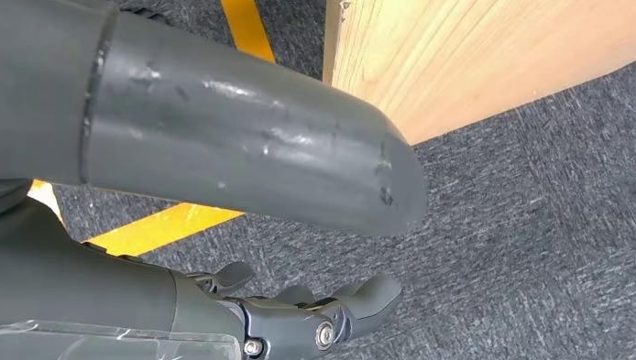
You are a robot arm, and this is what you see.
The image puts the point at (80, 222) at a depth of 72 centimeters.
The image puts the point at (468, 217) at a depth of 75 centimeters.
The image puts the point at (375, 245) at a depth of 74 centimeters.
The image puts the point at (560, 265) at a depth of 75 centimeters.
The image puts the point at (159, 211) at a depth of 72 centimeters.
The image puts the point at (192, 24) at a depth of 76 centimeters.
